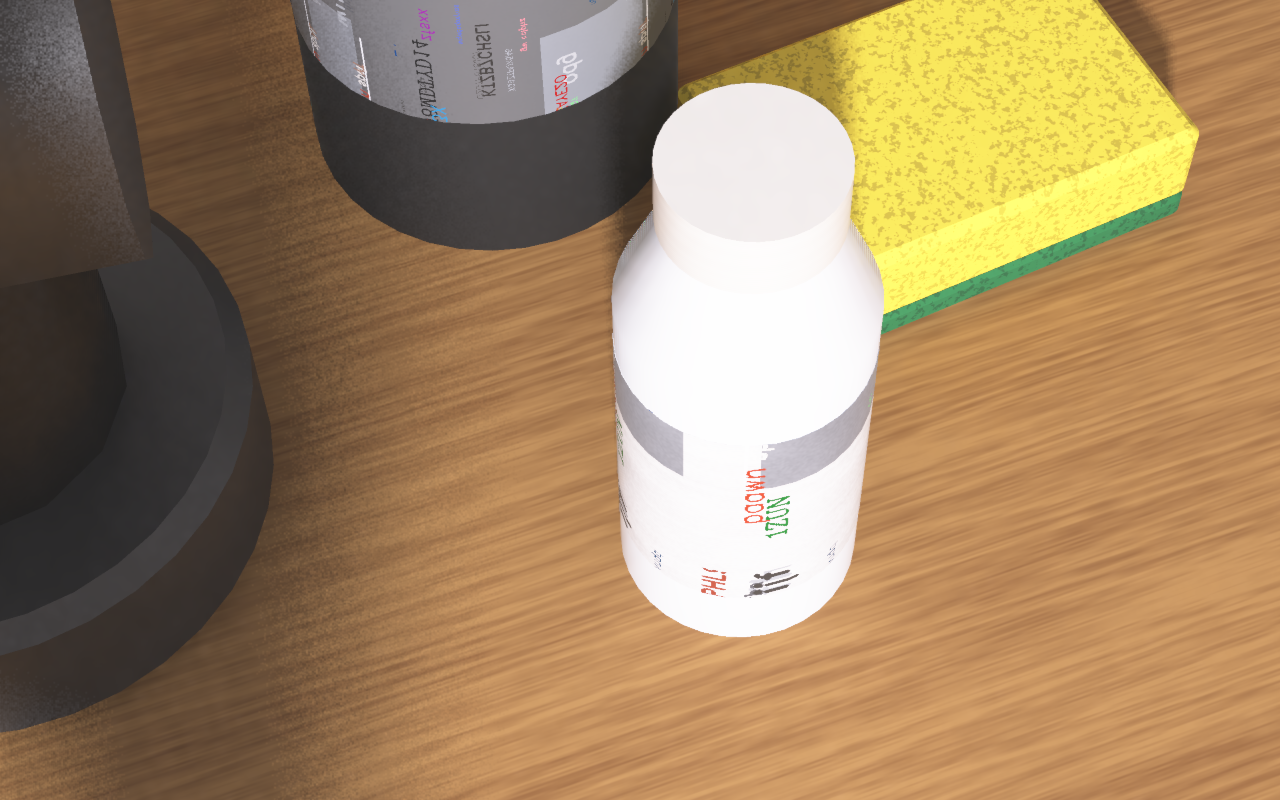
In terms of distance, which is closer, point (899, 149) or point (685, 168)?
point (685, 168)

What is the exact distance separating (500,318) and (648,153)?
4.6 cm

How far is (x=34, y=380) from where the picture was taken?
1.292 feet

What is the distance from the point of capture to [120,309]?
1.441 ft

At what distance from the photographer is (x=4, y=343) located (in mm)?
381

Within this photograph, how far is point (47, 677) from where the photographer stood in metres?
0.42

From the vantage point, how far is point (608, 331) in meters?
0.48

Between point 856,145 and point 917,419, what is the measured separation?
0.05m

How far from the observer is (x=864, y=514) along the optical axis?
0.45m

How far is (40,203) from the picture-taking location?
0.33 m

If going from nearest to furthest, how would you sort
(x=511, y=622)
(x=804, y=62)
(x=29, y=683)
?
(x=29, y=683)
(x=511, y=622)
(x=804, y=62)

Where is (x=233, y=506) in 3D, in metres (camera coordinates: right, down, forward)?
(-0.072, 0.019, 0.430)

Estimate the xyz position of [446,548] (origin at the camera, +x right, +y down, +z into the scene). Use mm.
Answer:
(-36, 28, 452)

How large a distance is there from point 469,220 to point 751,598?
0.10 m

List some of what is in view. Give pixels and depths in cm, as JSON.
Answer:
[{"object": "bottle", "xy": [745, 364], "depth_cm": 37.2}]

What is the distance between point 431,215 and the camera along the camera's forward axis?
18.97 inches

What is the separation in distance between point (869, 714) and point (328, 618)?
0.10 m
